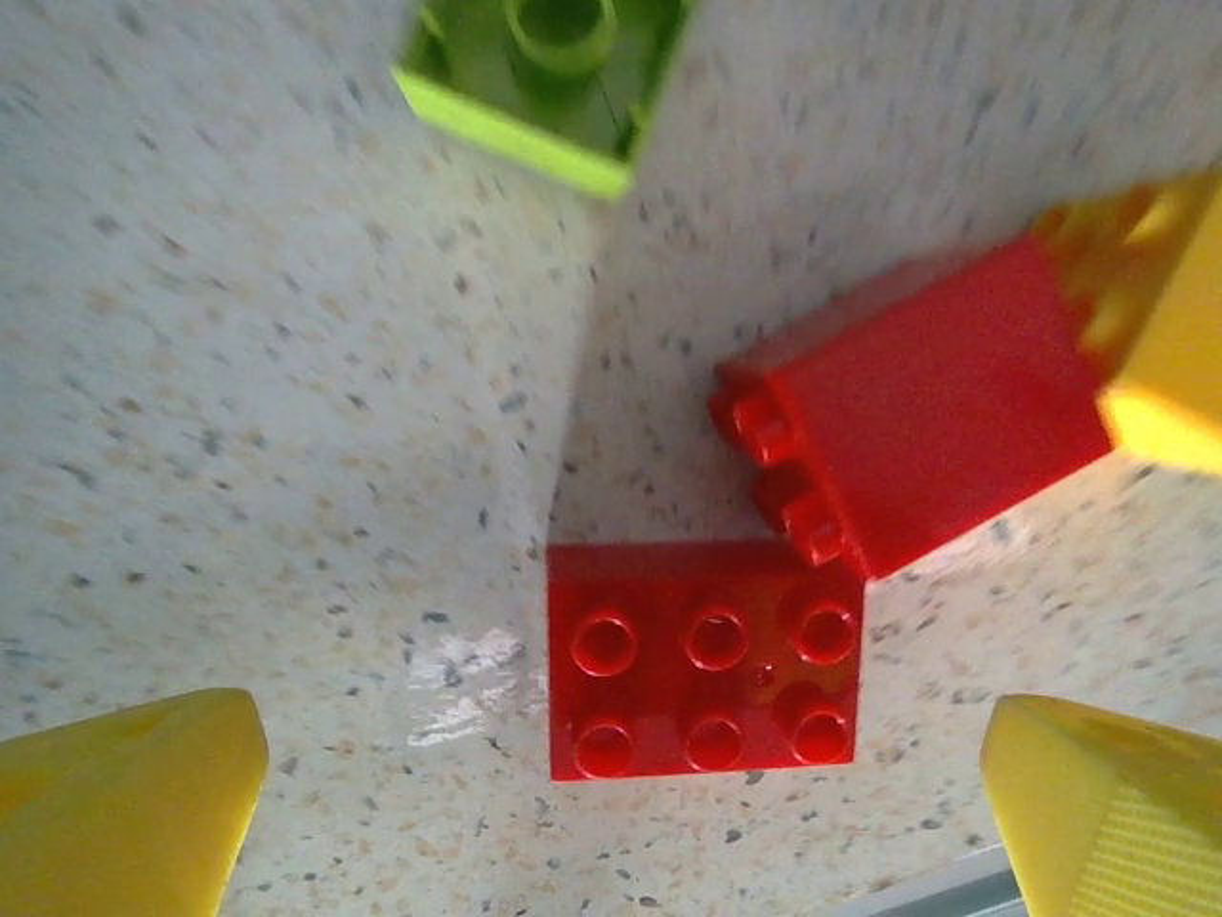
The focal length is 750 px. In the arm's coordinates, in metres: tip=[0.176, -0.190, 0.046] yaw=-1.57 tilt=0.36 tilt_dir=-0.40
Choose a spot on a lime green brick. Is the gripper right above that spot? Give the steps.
Lime green brick: at (545, 77)
Going straight down, the gripper lands at: (607, 682)
Offset right in the picture ≈ -0.008 m
Offset up in the picture ≈ 0.082 m
Picture right, in the arm's axes = (cos(yaw), sin(yaw)) = (cos(-1.57), sin(-1.57)) = (0.001, -1.000)
Picture up, in the arm's axes = (-sin(yaw), cos(yaw)) = (1.000, 0.001)
Move = offset right × picture right + offset up × picture up = -0.008 × (0.001, -1.000) + 0.082 × (1.000, 0.001) = (0.082, 0.008) m
Target = tip + move = (0.176, -0.190) + (0.082, 0.008) = (0.258, -0.182) m
Length of the move = √(0.082² + 0.008²) = 0.082 m
Lined up (within 0.02 m)? 0.082 ≥ 0.02, so no
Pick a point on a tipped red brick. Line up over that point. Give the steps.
Tipped red brick: at (917, 430)
Going straight down, the gripper lands at: (607, 682)
Offset right in the picture ≈ 0.039 m
Offset up in the picture ≈ 0.037 m
Picture right, in the arm's axes = (cos(yaw), sin(yaw)) = (cos(-1.57), sin(-1.57)) = (0.001, -1.000)
Picture up, in the arm's axes = (-sin(yaw), cos(yaw)) = (1.000, 0.001)
Move = offset right × picture right + offset up × picture up = 0.039 × (0.001, -1.000) + 0.037 × (1.000, 0.001) = (0.037, -0.039) m
Target = tip + move = (0.176, -0.190) + (0.037, -0.039) = (0.213, -0.229) m
Length of the move = √(0.037² + (-0.039)²) = 0.054 m
Lined up already (within 0.02 m)? 0.054 ≥ 0.02, so no
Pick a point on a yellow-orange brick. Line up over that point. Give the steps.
Yellow-orange brick: at (1165, 325)
Going straight down, the gripper lands at: (607, 682)
Offset right in the picture ≈ 0.072 m
Offset up in the picture ≈ 0.051 m
Picture right, in the arm's axes = (cos(yaw), sin(yaw)) = (cos(-1.57), sin(-1.57)) = (0.001, -1.000)
Picture up, in the arm's axes = (-sin(yaw), cos(yaw)) = (1.000, 0.001)
Move = offset right × picture right + offset up × picture up = 0.072 × (0.001, -1.000) + 0.051 × (1.000, 0.001) = (0.051, -0.072) m
Target = tip + move = (0.176, -0.190) + (0.051, -0.072) = (0.227, -0.262) m
Length of the move = √(0.051² + (-0.072)²) = 0.088 m
Lined up already (within 0.02 m)? 0.088 ≥ 0.02, so no
